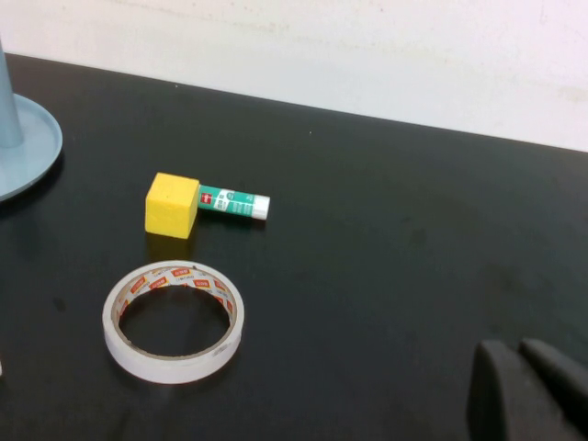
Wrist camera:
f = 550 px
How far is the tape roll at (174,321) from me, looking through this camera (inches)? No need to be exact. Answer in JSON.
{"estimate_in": 15}
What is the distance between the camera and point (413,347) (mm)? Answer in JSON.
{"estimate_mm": 409}
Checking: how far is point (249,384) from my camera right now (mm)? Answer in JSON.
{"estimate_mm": 361}
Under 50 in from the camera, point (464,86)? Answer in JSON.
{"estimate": true}
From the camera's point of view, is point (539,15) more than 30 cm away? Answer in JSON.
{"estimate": true}
